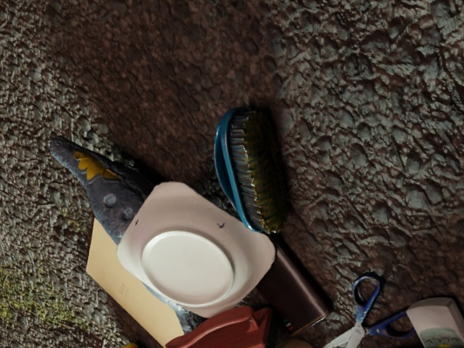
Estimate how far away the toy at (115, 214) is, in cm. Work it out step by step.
Edges: (60, 136), (194, 328)
Actual size across the line of sight ≈ 30.2 cm
Apparent size = √((194 − 60)² + (328 − 136)²) = 234 px
Focal length ≈ 800 px
Distance from the camera = focal length × actual size ÷ apparent size = 800 × 30.2 ÷ 234 = 103.2 cm
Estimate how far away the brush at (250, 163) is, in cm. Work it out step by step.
Edges: (236, 107), (263, 233)
Actual size across the line of sight ≈ 13.9 cm
Apparent size = √((263 − 236)² + (233 − 107)²) = 129 px
Distance from the camera = focal length × actual size ÷ apparent size = 800 × 13.9 ÷ 129 = 86.2 cm
